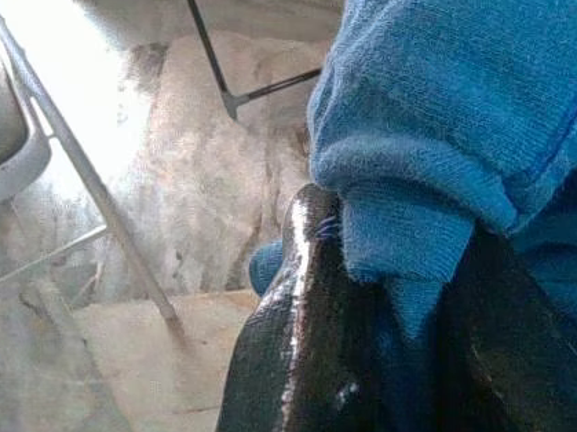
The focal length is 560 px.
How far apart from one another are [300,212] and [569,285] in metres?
0.048

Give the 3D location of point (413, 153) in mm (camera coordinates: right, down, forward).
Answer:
(14, -7, 62)

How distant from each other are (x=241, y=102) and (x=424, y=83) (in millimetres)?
1191

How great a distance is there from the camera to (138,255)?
931mm

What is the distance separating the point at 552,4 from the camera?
6.1 cm

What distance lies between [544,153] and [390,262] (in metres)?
0.022

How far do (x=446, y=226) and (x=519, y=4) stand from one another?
0.028m

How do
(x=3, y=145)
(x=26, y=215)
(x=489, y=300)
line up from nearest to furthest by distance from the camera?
1. (x=489, y=300)
2. (x=3, y=145)
3. (x=26, y=215)

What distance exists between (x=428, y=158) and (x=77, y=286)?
1044 millimetres

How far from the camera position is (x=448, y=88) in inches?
2.45

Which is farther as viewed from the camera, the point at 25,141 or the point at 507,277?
the point at 25,141

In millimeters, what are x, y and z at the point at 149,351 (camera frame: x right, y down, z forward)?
(-218, 213, 931)

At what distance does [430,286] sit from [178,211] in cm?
106.2

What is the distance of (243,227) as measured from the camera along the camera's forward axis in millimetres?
1049

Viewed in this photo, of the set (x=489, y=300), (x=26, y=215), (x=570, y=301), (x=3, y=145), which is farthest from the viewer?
(x=26, y=215)

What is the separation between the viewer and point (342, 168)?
70mm

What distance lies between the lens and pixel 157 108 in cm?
130.6

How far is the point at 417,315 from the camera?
6.4cm

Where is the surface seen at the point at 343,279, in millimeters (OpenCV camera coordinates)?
(6, 7, 64)

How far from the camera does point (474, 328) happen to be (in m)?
0.059

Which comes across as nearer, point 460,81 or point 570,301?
point 460,81

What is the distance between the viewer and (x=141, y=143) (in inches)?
48.70

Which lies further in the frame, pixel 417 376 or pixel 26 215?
pixel 26 215
